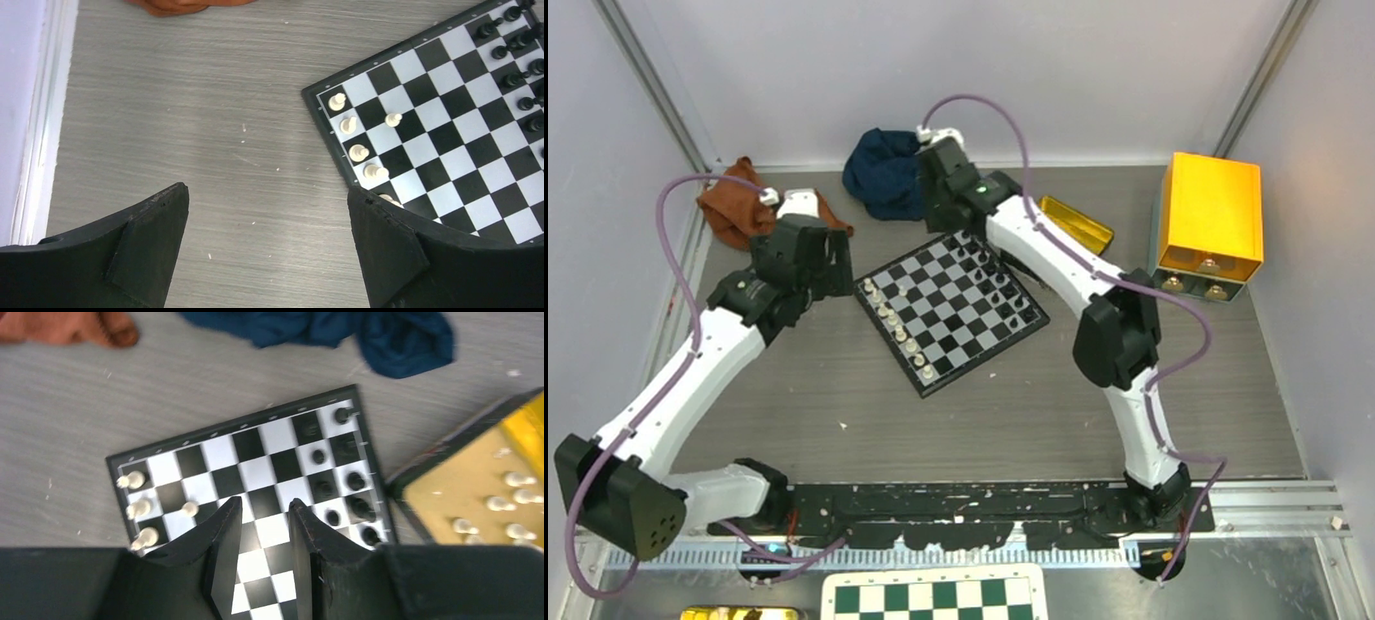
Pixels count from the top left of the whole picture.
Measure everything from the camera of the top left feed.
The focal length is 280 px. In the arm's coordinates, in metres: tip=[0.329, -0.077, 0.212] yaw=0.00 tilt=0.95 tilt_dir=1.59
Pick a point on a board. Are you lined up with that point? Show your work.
Board: pixel (443, 137)
Where the gripper would land if lowered vertically: (274, 183)
Offset right in the picture ≈ 0.196 m
Offset up in the picture ≈ 0.051 m
Picture right, in the arm's axes = (cos(yaw), sin(yaw)) = (cos(0.00), sin(0.00)) = (1.000, 0.000)
Picture up, in the arm's axes = (-sin(yaw), cos(yaw)) = (0.000, 1.000)
Move = offset right × picture right + offset up × picture up = 0.196 × (1.000, 0.000) + 0.051 × (0.000, 1.000) = (0.196, 0.051) m
Target = tip + move = (0.329, -0.077) + (0.196, 0.051) = (0.525, -0.026) m
Length of the move = √(0.196² + 0.051²) = 0.203 m
Lined up (within 0.02 m)? 0.203 ≥ 0.02, so no
